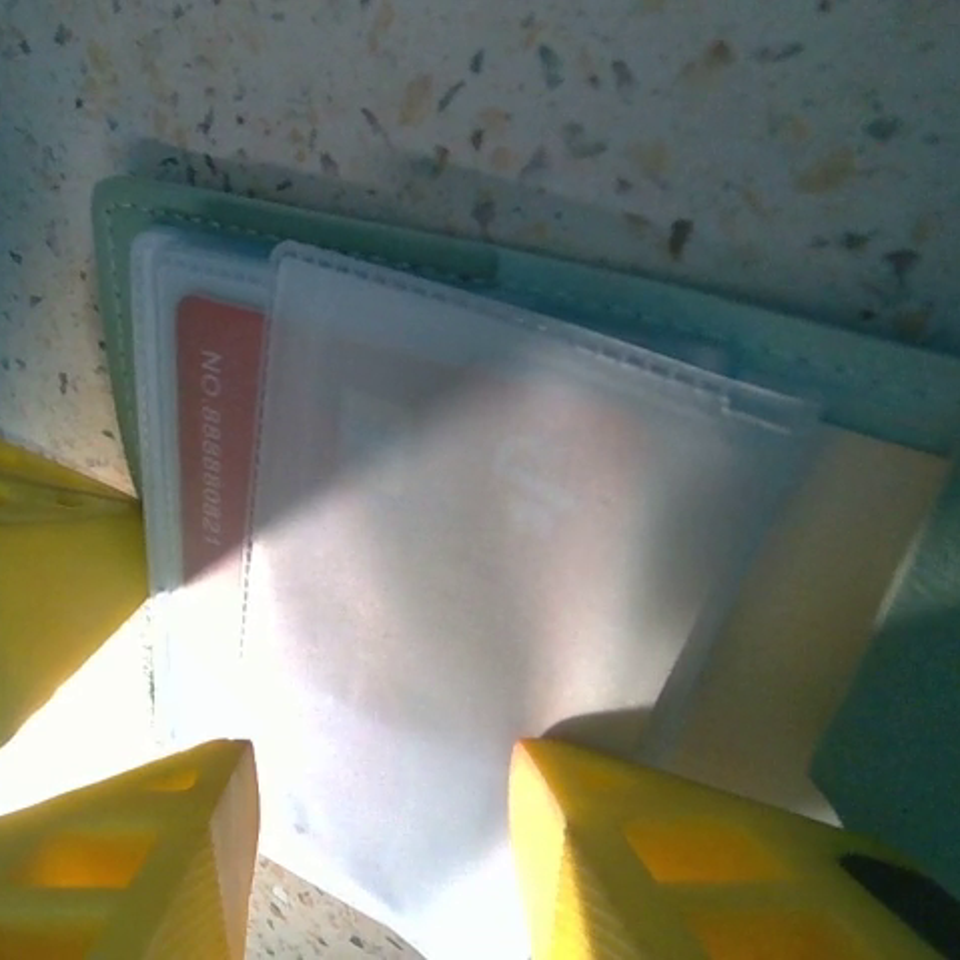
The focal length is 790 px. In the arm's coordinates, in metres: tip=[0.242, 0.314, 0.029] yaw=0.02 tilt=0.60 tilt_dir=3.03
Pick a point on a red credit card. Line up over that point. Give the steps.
Red credit card: pixel (217, 457)
Where the gripper would land: (422, 738)
Error right in the picture: about -0.029 m
Error up in the picture: about 0.033 m
Picture right, in the arm's axes = (cos(yaw), sin(yaw)) = (cos(0.02), sin(0.02)) = (1.000, 0.020)
Picture up, in the arm's axes = (-sin(yaw), cos(yaw)) = (-0.020, 1.000)
Move = error right * picture right + error up * picture up = -0.029 * (1.000, 0.020) + 0.033 * (-0.020, 1.000) = (-0.030, 0.032) m
Target = tip + move = (0.242, 0.314) + (-0.030, 0.032) = (0.212, 0.346) m
Length of the move = sqrt((-0.030)^2 + 0.032^2) = 0.044 m
Lined up to begin with (within 0.02 m)? 0.044 >= 0.02, so no
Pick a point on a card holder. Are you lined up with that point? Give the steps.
Card holder: pixel (612, 299)
Where the gripper would land: (422, 738)
Error right in the picture: about 0.016 m
Error up in the picture: about 0.055 m
Picture right, in the arm's axes = (cos(yaw), sin(yaw)) = (cos(0.02), sin(0.02)) = (1.000, 0.020)
Picture up, in the arm's axes = (-sin(yaw), cos(yaw)) = (-0.020, 1.000)
Move = error right * picture right + error up * picture up = 0.016 * (1.000, 0.020) + 0.055 * (-0.020, 1.000) = (0.015, 0.055) m
Target = tip + move = (0.242, 0.314) + (0.015, 0.055) = (0.257, 0.369) m
Length of the move = sqrt(0.015^2 + 0.055^2) = 0.057 m
Lined up (within 0.02 m)? 0.057 >= 0.02, so no
